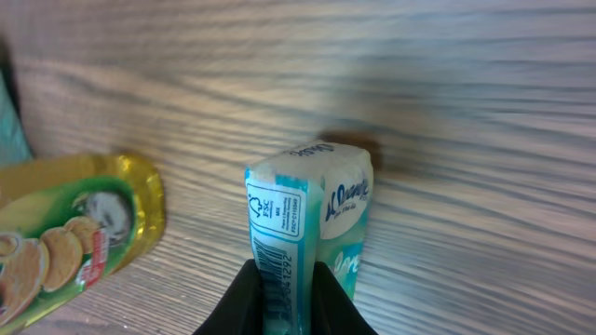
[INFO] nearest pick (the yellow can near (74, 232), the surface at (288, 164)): the surface at (288, 164)
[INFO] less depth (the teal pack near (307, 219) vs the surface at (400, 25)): the teal pack near (307, 219)
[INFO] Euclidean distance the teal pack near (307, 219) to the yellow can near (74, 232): 3.9 inches
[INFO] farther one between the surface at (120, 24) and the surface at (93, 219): the surface at (120, 24)
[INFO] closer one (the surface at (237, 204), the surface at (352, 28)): the surface at (352, 28)
